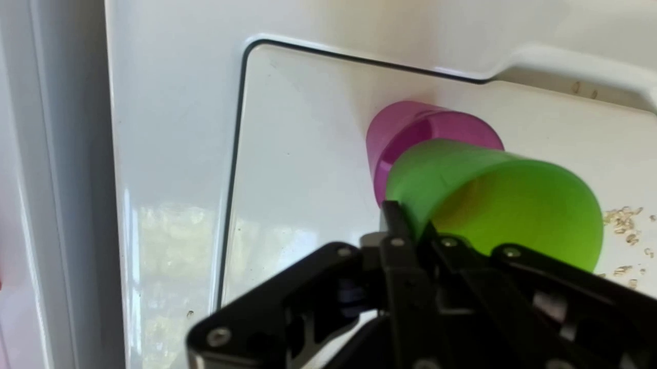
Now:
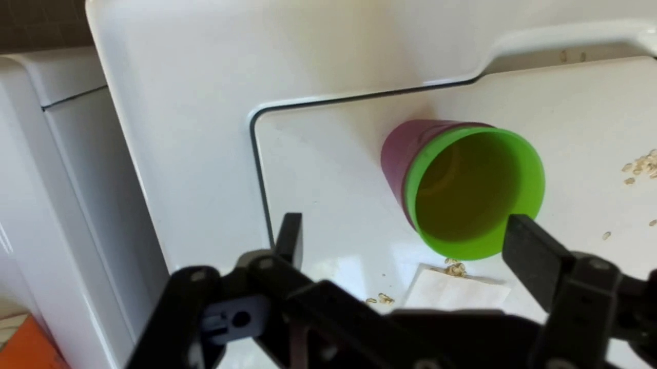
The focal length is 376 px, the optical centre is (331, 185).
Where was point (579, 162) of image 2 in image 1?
hidden
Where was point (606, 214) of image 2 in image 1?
hidden
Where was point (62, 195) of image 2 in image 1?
[20, 62]
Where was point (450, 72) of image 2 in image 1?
[464, 65]
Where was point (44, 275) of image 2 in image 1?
out of view
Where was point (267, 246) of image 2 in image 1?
[226, 184]
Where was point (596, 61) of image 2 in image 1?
[605, 103]
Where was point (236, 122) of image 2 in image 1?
[231, 44]
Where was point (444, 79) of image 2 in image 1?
[455, 71]
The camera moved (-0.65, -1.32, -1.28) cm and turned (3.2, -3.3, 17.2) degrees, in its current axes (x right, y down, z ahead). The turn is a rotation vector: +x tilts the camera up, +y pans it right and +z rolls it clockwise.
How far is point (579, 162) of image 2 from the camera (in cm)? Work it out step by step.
In image 1: hidden, so can't triangulate
Depth by eye ~ 33.0 cm
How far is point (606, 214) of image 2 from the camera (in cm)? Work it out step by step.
In image 1: hidden, so can't triangulate
Depth by eye ~ 35.4 cm
